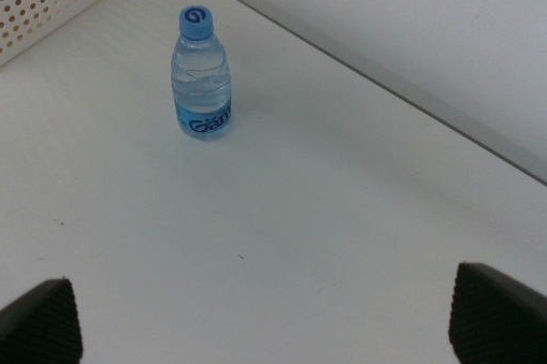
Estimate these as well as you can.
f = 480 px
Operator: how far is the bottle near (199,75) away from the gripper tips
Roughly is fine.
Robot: About 39 cm
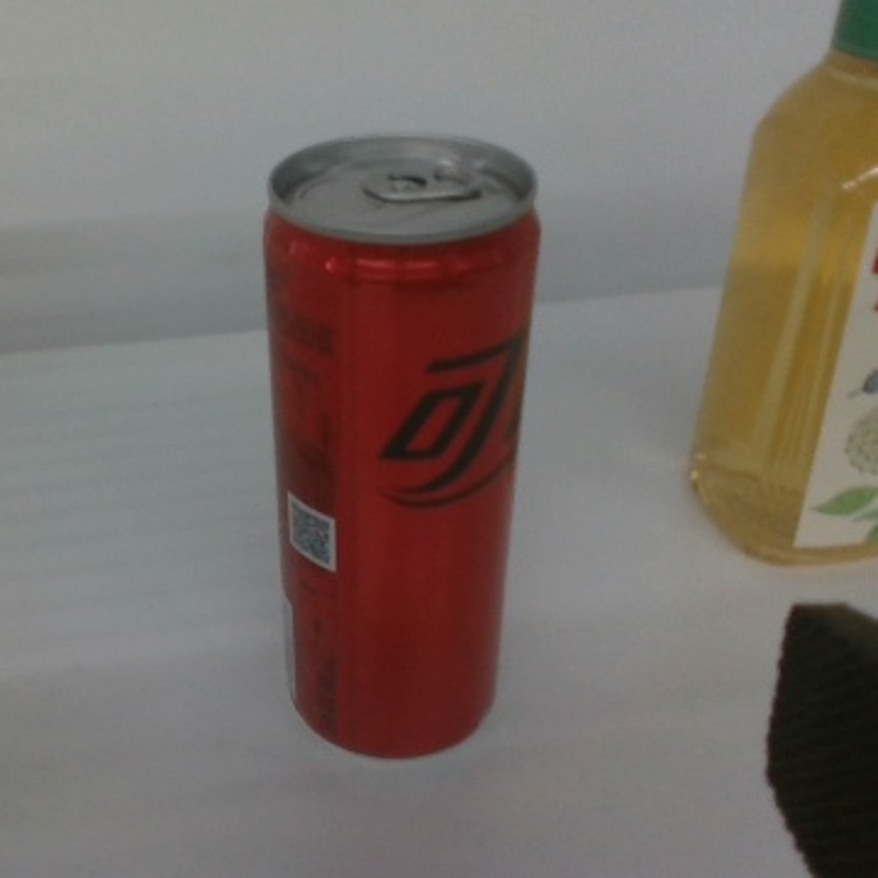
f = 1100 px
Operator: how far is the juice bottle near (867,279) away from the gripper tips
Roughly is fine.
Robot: About 23 cm
